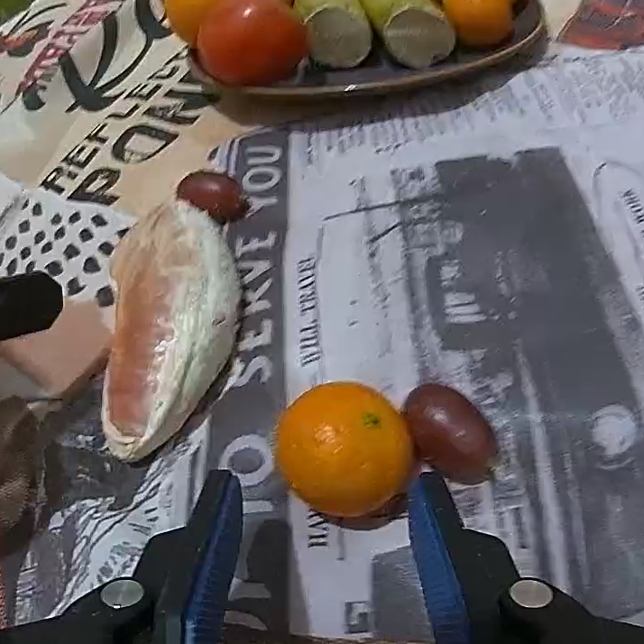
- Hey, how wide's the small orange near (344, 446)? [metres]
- It's about 0.034 metres across.
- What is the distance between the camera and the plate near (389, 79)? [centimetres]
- 20.9 centimetres or so.
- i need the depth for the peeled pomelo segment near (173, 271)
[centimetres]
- 17.2 centimetres, roughly.
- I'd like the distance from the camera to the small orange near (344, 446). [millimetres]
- Somewhere near 128 millimetres.
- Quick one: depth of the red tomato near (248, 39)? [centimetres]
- 21.1 centimetres from the camera.
